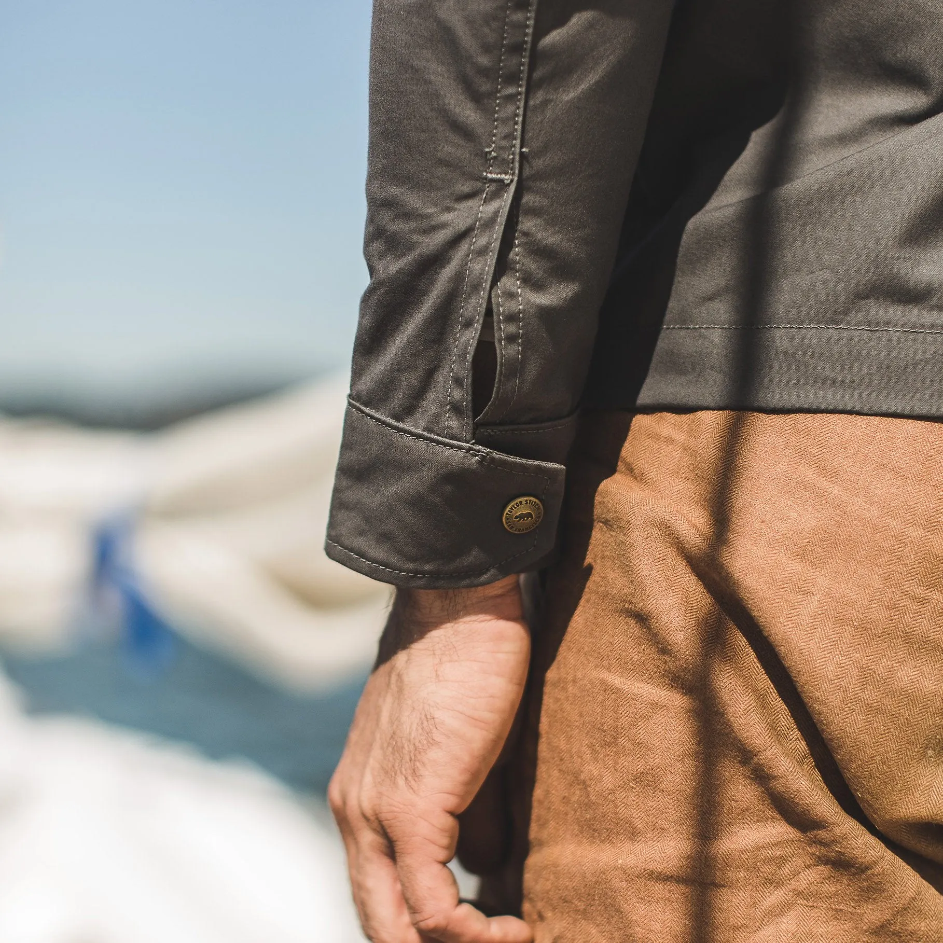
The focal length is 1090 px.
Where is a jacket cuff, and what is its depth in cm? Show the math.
Pixel: (437, 507)
Edges: (335, 488), (555, 528)
Span in pixels = √((555 − 335)² + (528 − 488)²) = 224 px
Actual span ≈ 10.5 cm
Distance = focal length × actual span ÷ span in pixels = 1090 × 10.5 ÷ 224 = 51.1 cm
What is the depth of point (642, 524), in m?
0.498
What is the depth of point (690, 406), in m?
0.497
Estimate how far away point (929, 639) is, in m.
0.445
